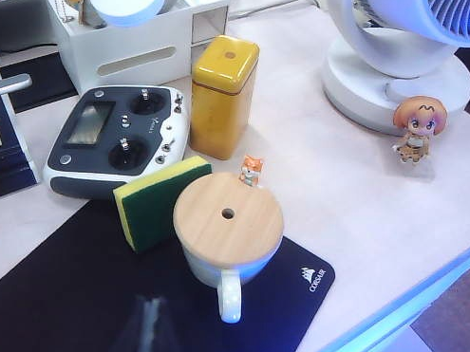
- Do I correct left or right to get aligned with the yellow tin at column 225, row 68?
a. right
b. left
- a
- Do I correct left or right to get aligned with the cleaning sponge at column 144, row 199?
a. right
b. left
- b
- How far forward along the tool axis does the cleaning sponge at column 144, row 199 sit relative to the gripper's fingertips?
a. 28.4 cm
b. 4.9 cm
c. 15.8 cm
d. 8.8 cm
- a
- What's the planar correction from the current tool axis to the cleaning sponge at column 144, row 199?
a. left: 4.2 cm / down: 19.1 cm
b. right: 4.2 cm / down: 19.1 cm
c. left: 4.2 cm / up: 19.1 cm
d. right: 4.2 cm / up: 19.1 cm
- a
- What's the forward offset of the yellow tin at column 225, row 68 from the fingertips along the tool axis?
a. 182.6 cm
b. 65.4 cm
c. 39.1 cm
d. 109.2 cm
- c
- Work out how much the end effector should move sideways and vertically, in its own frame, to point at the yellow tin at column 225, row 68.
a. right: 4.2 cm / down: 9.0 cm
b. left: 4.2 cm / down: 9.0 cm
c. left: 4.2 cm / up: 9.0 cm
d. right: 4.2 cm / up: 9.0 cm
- a
